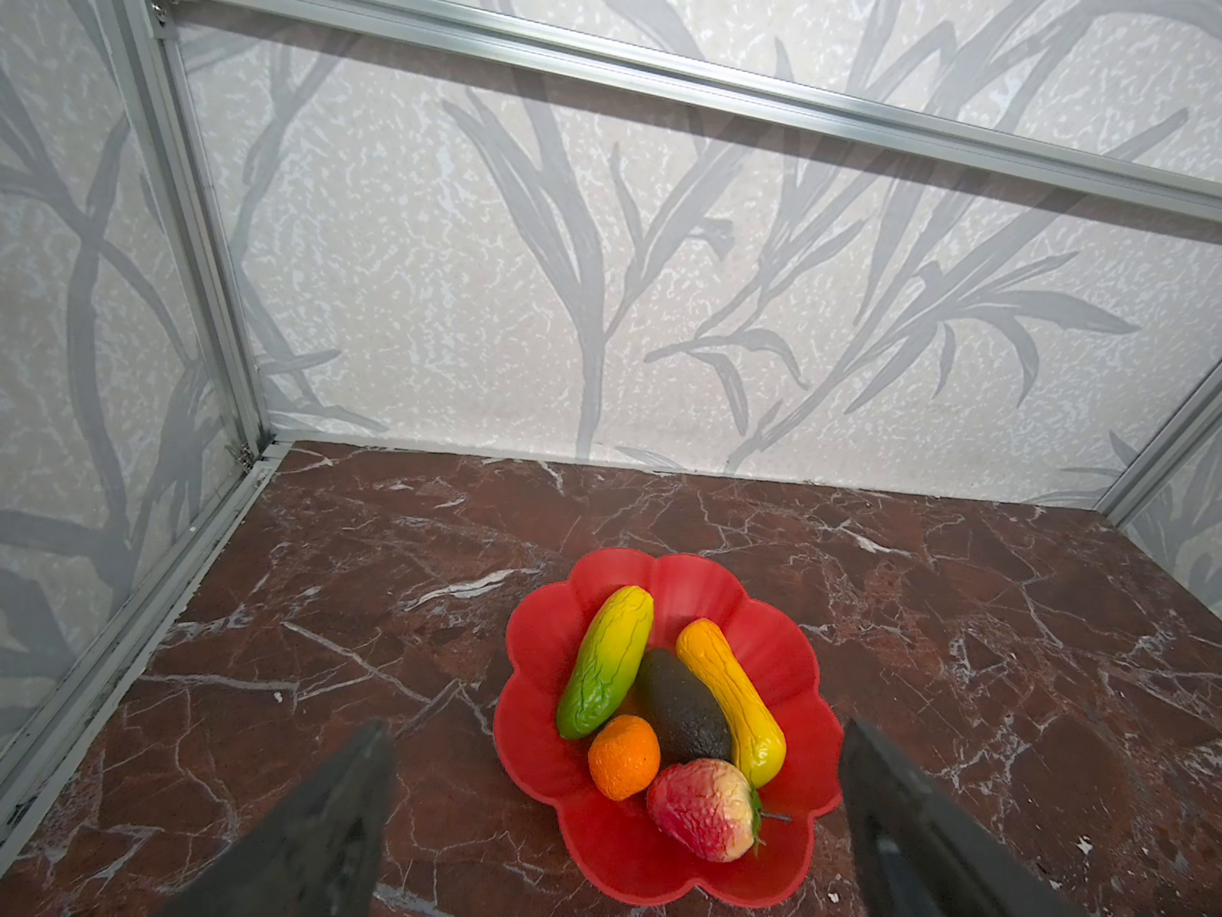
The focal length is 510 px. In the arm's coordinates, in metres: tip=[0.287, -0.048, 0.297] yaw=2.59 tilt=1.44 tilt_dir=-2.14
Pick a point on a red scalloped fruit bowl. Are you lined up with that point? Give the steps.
Red scalloped fruit bowl: at (535, 762)
Spot straight below the gripper: below the image
Gap right in the image ~ -0.004 m
Gap up in the image ~ 0.125 m
Image right, in the arm's axes = (cos(yaw), sin(yaw)) = (cos(2.59), sin(2.59)) = (-0.852, 0.524)
Image up, in the arm's axes = (-sin(yaw), cos(yaw)) = (-0.524, -0.852)
Move = gap right * image right + gap up * image up = -0.004 * (-0.852, 0.524) + 0.125 * (-0.524, -0.852) = (-0.062, -0.109) m
New position = tip + move = (0.287, -0.048) + (-0.062, -0.109) = (0.225, -0.157) m
Length of the move = sqrt((-0.062)**2 + (-0.109)**2) = 0.125 m
Lined up (within 0.02 m)? 0.125 >= 0.02, so no
